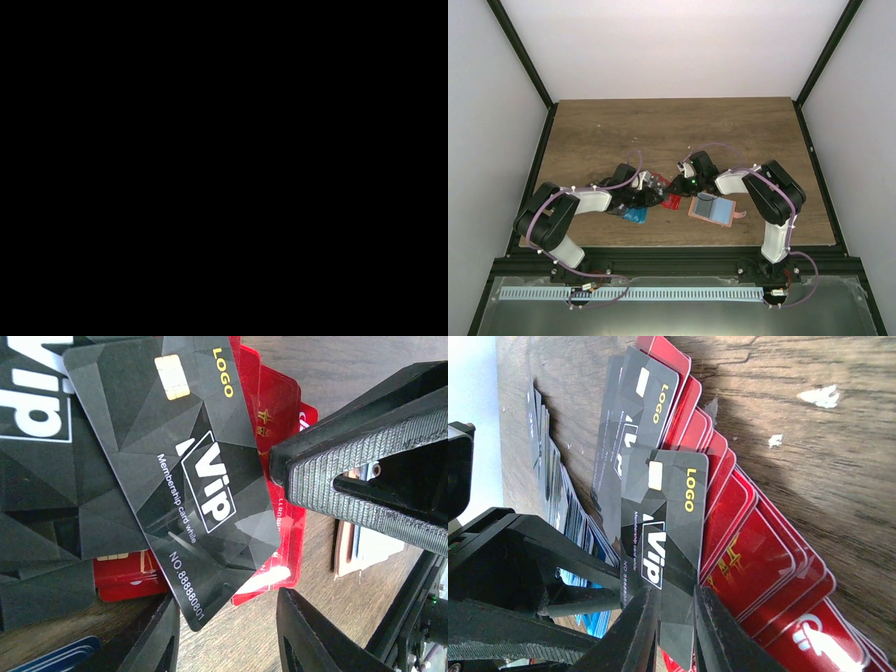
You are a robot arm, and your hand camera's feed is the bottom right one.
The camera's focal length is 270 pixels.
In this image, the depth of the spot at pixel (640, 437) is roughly twelve centimetres.
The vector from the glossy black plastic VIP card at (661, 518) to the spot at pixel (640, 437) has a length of four centimetres.
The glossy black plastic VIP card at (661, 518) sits eleven centimetres from the camera.
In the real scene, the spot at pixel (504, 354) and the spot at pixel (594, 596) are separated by forty centimetres, point to point.
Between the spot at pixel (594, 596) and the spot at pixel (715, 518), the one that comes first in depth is the spot at pixel (715, 518).
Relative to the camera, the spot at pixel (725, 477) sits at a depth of nine centimetres.
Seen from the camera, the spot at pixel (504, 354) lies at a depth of thirty-nine centimetres.
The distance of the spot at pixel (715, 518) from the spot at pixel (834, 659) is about five centimetres.
